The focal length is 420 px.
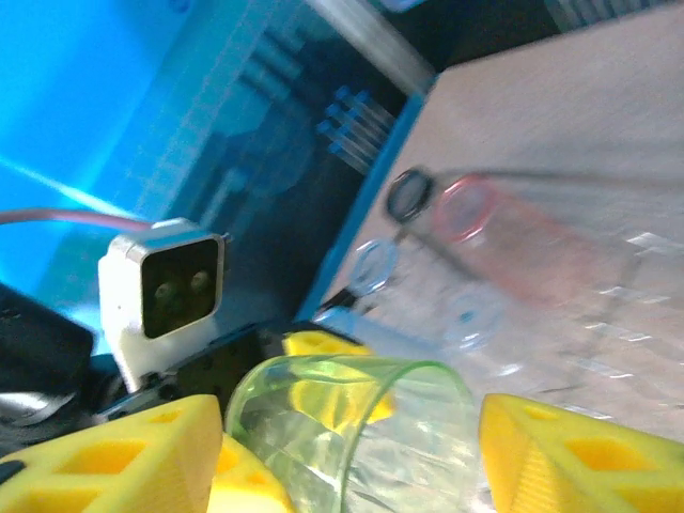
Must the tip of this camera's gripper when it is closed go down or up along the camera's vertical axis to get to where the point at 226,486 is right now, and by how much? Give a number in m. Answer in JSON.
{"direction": "down", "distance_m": 0.035}

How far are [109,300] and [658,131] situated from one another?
0.50 metres

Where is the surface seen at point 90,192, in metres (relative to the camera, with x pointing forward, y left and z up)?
(0.615, 0.376, 0.101)

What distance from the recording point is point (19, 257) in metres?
0.58

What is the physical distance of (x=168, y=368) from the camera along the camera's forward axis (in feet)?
0.64

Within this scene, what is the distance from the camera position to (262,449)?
151 millimetres

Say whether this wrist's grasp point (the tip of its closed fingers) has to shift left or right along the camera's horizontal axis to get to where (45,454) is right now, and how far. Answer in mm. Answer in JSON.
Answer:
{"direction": "left", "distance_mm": 49}

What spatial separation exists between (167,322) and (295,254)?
2.026 feet

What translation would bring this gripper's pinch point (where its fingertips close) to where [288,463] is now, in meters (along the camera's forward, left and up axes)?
(0.043, 0.020, -0.032)

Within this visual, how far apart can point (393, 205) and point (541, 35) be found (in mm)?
406

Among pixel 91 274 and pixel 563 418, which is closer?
pixel 563 418

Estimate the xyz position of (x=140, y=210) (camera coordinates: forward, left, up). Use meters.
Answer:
(0.653, 0.319, 0.080)

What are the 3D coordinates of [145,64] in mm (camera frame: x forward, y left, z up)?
(620, 295, 293)

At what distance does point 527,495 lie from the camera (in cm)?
7.1

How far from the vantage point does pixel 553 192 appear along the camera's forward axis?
48.1 centimetres

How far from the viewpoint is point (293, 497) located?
12.9 cm

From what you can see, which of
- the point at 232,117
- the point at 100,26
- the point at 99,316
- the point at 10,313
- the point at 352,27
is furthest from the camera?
the point at 352,27

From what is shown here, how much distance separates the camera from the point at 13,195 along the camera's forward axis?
0.57 meters

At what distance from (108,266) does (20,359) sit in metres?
0.08

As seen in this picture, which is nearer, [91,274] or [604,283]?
[604,283]

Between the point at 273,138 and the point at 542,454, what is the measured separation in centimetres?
73.1

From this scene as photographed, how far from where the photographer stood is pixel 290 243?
2.591 feet

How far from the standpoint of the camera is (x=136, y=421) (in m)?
0.08

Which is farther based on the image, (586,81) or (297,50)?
(297,50)

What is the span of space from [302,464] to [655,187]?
42.9 centimetres

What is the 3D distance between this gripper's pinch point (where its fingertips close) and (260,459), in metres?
0.07

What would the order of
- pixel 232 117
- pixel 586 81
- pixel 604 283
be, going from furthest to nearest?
pixel 232 117 > pixel 586 81 > pixel 604 283
